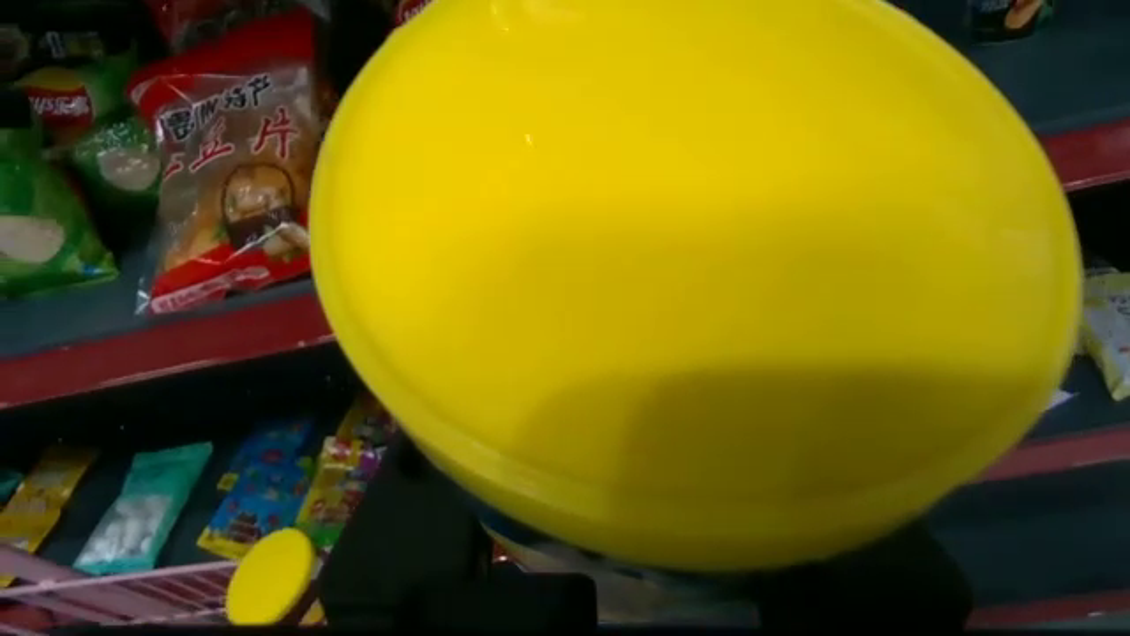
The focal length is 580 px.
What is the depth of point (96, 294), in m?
0.548
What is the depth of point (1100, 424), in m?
0.654
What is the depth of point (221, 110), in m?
0.512
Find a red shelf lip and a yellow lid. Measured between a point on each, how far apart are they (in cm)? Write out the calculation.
Red shelf lip: pixel (272, 327), depth ~ 45.1 cm
Yellow lid: pixel (269, 583), depth ~ 40.2 cm
Gap in the image plane ~ 18.1 cm
Depth gap = 45.1 - 40.2 = 4.9 cm
Total distance = sqrt(gap in the image plane**2 + depth gap**2) = sqrt(18.1**2 + 4.9**2) = 18.8 cm
